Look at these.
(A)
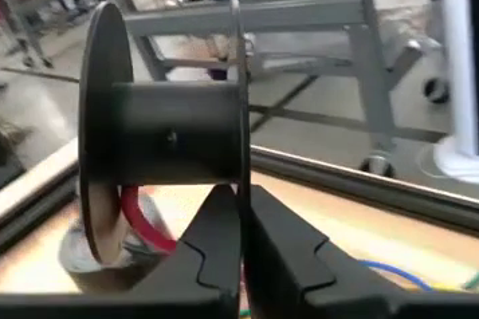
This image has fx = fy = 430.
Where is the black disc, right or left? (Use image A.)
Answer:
Left
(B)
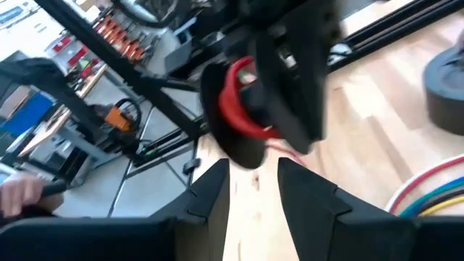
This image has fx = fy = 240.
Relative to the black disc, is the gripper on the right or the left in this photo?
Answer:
Left
